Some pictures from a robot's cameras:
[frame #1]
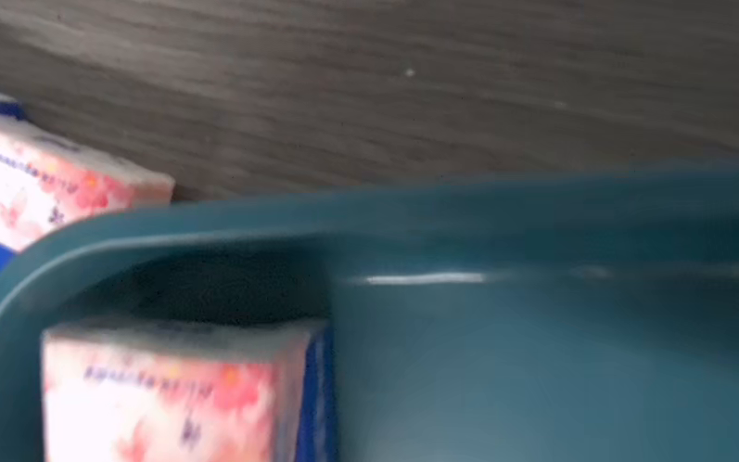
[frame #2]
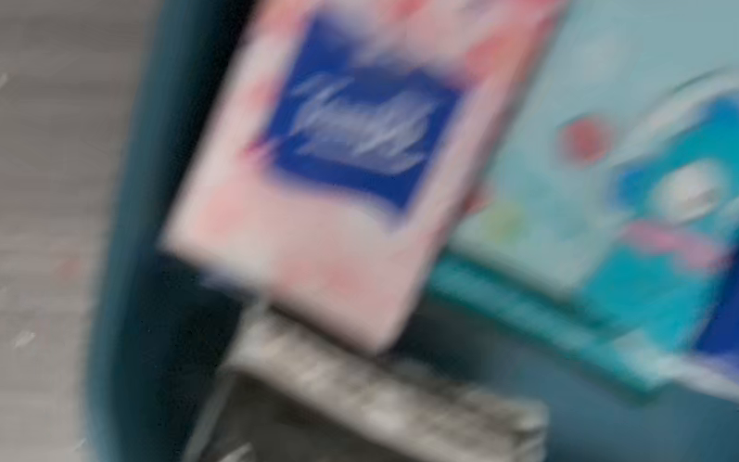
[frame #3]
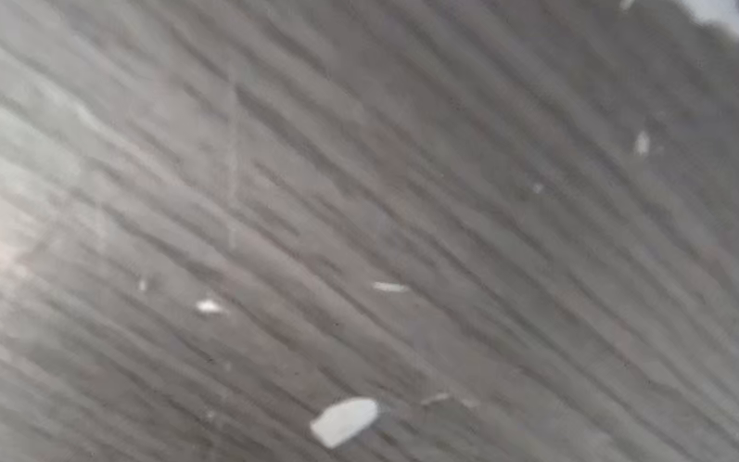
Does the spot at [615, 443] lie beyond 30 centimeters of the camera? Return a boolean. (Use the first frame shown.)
false
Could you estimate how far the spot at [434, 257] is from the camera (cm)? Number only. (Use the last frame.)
7.9
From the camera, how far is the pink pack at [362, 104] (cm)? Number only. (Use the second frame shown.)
12.3
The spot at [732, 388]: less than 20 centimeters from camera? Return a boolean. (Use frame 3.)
true
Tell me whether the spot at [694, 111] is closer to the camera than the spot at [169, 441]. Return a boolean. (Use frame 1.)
false
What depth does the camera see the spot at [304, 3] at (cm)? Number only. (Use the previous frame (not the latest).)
12.1
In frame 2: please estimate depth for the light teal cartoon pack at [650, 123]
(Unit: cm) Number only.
12.6
